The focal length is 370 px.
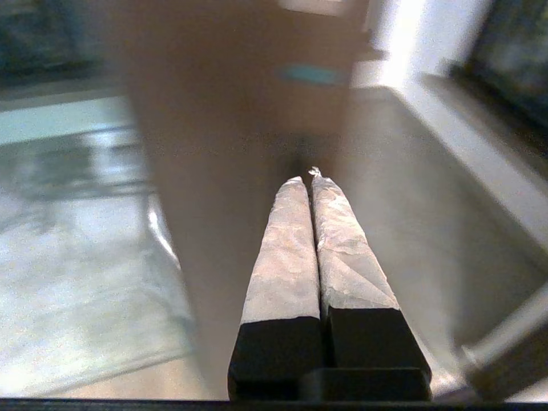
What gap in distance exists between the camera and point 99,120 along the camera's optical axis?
5.308 ft

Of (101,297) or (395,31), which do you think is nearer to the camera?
(101,297)

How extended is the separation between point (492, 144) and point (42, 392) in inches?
68.46

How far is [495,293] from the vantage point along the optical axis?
127.0cm

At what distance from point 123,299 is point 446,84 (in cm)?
158.5

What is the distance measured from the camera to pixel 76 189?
1.482 m

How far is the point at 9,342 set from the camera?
43.44 inches

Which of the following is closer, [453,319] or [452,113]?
[453,319]

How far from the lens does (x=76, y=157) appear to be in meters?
1.595

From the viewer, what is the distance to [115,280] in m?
1.246

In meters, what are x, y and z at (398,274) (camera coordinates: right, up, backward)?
(0.442, -0.247, -1.310)

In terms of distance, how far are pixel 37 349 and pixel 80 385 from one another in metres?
0.188

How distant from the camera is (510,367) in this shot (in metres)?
0.893

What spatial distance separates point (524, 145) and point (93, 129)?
1761mm

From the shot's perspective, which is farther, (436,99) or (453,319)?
(436,99)

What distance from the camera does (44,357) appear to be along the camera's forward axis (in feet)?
3.557

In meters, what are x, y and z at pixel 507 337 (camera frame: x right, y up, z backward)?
(0.590, -0.333, -0.919)

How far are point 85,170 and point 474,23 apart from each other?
67.05 inches

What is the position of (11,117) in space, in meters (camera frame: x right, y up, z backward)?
(-1.062, 0.354, -1.483)

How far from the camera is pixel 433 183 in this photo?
1.599 meters

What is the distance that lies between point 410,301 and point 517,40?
1.046 m
